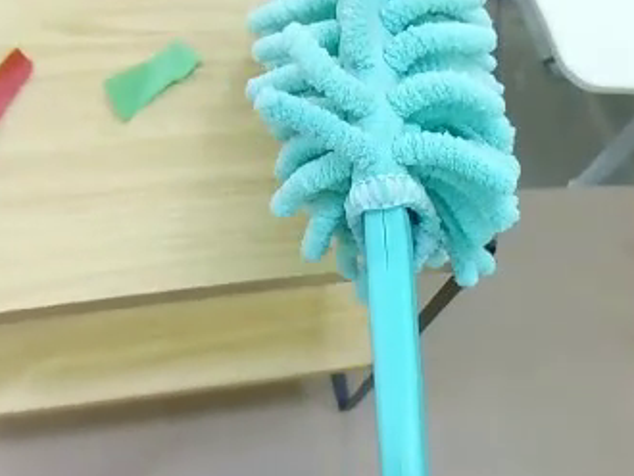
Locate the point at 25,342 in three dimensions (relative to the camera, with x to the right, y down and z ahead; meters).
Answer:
(-0.193, 0.064, 0.430)

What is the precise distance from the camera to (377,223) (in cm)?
13.8

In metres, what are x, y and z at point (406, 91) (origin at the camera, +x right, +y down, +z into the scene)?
(0.018, -0.030, 0.140)

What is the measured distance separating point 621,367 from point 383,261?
61.8 cm

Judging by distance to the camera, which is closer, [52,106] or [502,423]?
[52,106]

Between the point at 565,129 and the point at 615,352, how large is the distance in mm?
1413

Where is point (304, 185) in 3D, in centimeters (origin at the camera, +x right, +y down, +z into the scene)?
(-0.3, -1.1, 14.7)

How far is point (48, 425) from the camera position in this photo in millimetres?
561

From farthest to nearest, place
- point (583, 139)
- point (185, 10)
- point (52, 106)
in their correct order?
1. point (583, 139)
2. point (185, 10)
3. point (52, 106)

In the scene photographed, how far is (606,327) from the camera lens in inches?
26.70

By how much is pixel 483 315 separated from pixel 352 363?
0.818 ft

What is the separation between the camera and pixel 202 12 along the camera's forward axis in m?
0.333

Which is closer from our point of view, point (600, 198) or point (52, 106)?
point (52, 106)

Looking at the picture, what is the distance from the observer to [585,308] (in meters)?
0.684

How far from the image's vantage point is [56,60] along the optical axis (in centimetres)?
31.1

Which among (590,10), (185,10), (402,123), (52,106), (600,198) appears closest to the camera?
(402,123)

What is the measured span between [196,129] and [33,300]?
0.335ft

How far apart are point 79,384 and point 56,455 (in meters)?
0.171

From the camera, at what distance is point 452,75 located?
141mm

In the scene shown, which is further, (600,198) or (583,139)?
(583,139)

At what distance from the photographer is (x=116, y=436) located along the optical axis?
56.5 centimetres

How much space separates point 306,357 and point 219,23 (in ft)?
0.733

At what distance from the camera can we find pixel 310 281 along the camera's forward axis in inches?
11.54
